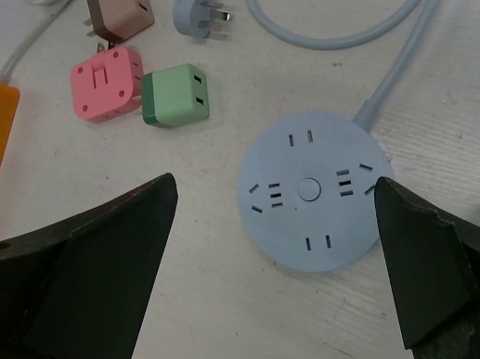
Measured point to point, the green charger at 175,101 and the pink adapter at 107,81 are 9 cm apart.
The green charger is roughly 5 cm across.
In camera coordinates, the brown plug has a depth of 30 cm.
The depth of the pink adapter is 31 cm.
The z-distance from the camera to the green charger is 27 cm.
